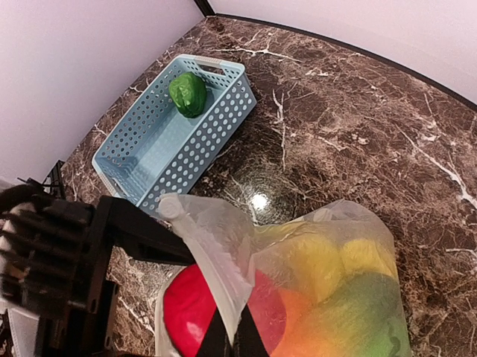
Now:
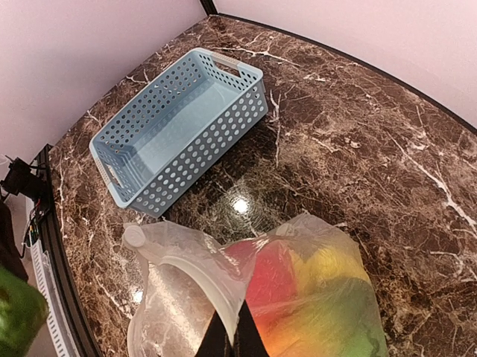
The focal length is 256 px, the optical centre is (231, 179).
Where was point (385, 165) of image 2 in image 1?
[395, 160]
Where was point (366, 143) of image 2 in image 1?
[374, 138]
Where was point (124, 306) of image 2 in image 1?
[143, 317]
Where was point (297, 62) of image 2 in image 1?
[298, 58]
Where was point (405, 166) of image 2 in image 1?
[416, 159]
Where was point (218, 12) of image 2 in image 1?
[215, 12]
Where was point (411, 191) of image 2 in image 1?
[424, 186]
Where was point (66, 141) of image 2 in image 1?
[77, 157]
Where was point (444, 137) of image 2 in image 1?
[455, 125]
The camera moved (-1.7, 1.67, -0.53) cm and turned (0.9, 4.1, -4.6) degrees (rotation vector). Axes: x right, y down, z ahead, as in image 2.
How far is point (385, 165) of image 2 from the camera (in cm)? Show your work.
Match in image 1: (395, 160)
Lens distortion: too large to triangulate
Estimated depth ≈ 32.3 cm
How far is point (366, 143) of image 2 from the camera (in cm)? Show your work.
Match in image 1: (374, 138)
Lens distortion: too large to triangulate
Estimated depth ≈ 34.9 cm
